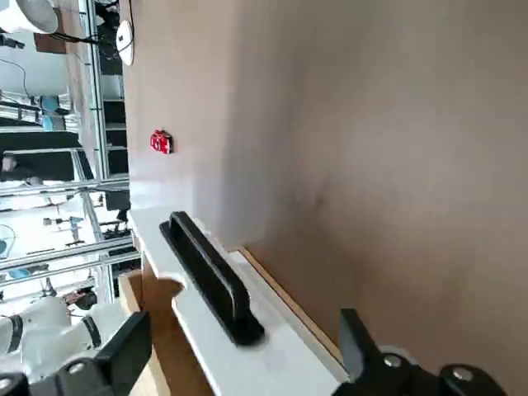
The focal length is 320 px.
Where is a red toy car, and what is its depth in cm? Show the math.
Pixel: (160, 139)
Edge pixels: (161, 130), (161, 152)
Apparent size = 152 - 130 = 22 px
True size ≈ 6.1 cm
Distance = focal length × true size / apparent size = 320 × 6.1 / 22 = 88.7 cm
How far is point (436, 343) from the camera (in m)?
0.282
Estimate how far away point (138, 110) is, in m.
1.087
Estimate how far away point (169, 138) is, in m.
0.831
